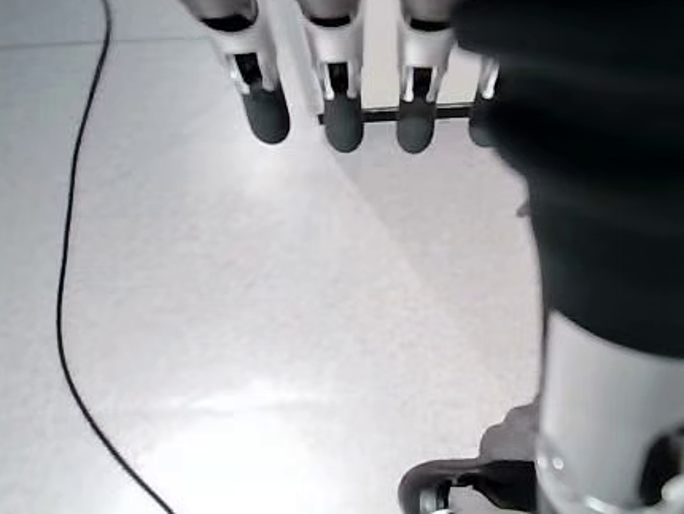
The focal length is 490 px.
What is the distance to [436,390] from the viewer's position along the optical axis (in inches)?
20.38

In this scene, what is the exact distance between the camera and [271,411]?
534mm

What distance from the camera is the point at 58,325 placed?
61.3 cm

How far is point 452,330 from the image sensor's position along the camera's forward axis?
544 mm

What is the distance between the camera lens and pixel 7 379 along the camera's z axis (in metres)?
0.592

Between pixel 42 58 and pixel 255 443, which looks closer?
pixel 255 443

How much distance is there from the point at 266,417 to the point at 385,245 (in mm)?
246

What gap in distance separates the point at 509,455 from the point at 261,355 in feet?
0.967

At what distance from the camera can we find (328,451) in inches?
20.00

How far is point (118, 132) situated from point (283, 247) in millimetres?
298

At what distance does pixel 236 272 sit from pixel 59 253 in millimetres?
229

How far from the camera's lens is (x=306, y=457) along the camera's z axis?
508 mm

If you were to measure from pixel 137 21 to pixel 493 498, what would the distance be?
816 mm

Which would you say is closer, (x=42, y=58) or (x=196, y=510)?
(x=196, y=510)

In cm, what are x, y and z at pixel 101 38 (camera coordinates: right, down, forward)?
(-35.3, -31.7, 79.9)

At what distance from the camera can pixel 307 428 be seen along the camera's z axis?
52.1 cm

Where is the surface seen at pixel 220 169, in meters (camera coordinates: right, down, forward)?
(-0.159, -0.113, 0.678)

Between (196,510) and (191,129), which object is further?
(191,129)

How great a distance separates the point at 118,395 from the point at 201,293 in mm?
146

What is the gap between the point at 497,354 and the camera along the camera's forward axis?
20.64 inches

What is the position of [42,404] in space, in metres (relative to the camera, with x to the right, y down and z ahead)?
(-0.340, 0.171, 0.573)
